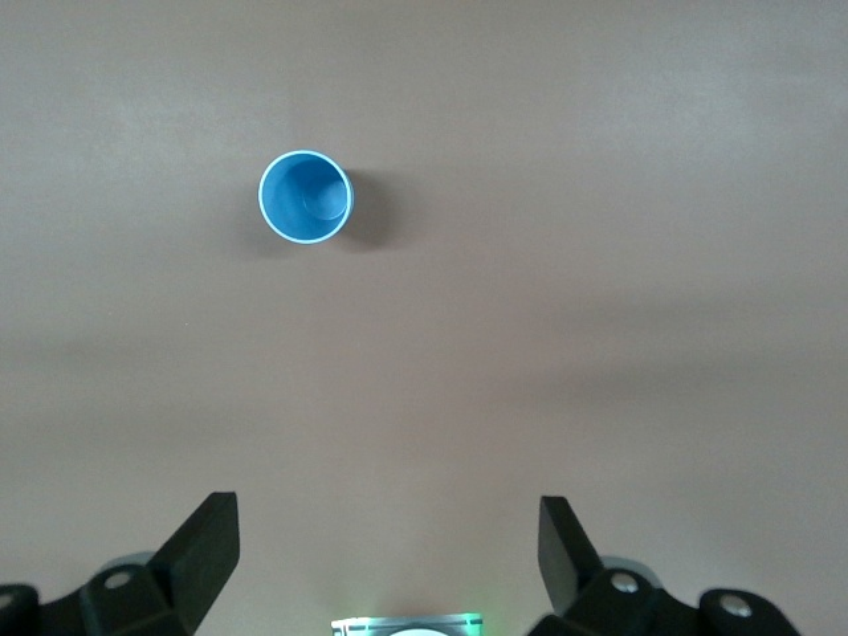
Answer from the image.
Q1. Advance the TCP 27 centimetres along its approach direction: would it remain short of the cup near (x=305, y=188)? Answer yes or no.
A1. Yes

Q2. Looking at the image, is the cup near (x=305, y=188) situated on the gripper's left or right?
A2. Left

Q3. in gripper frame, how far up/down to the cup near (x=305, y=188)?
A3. 15.2 centimetres up

